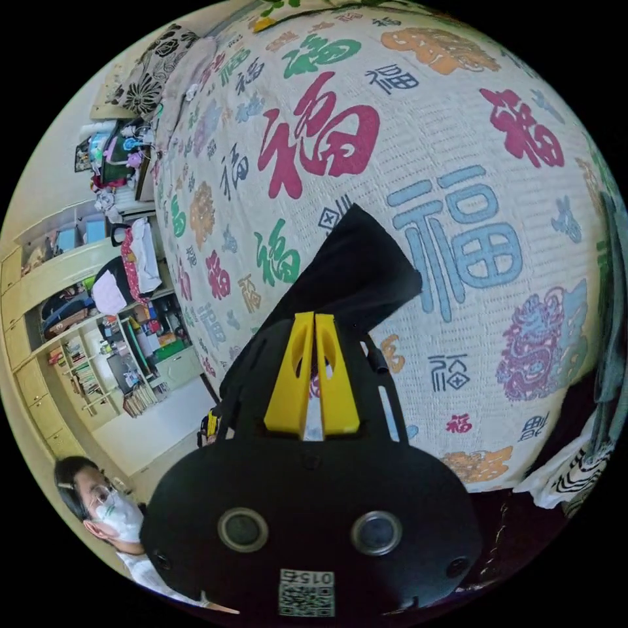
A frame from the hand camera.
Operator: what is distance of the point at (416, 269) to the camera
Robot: 142 mm
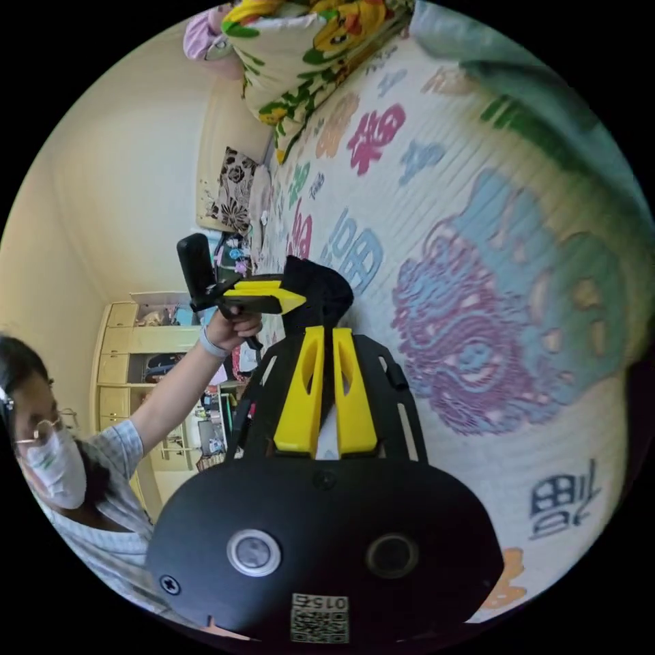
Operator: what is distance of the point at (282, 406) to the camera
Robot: 71 mm
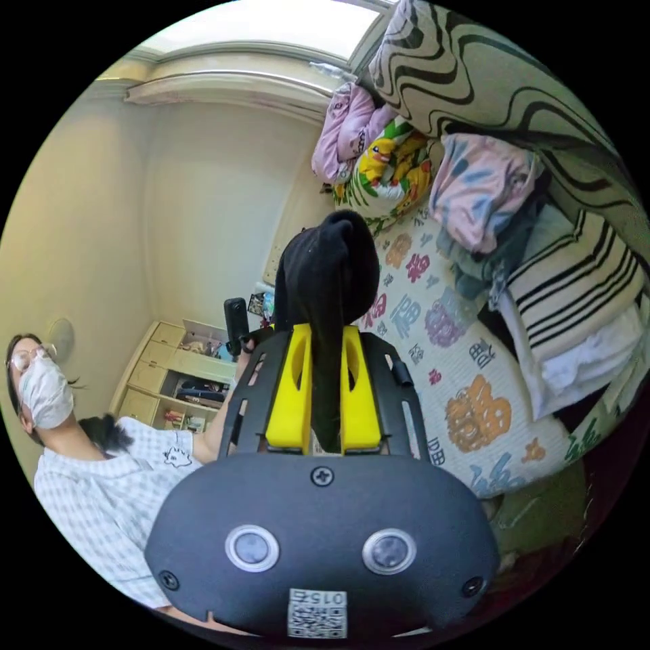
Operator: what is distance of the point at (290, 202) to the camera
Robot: 1320 mm
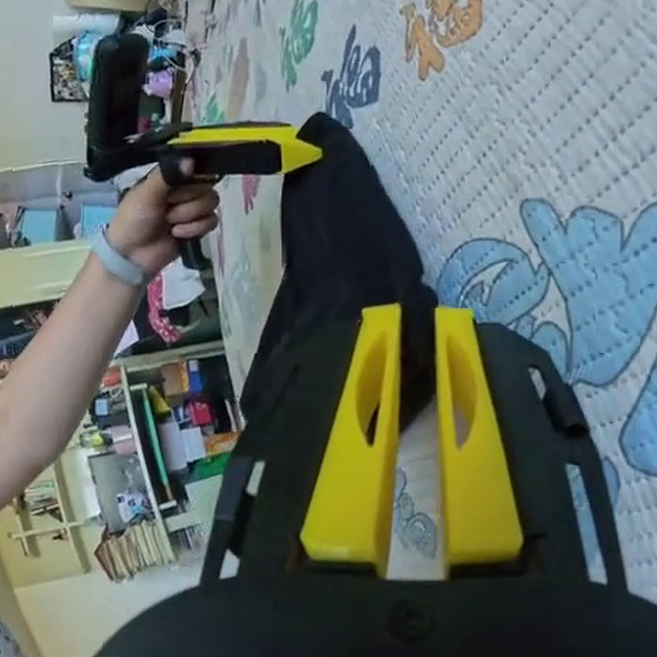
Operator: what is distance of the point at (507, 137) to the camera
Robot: 113 mm
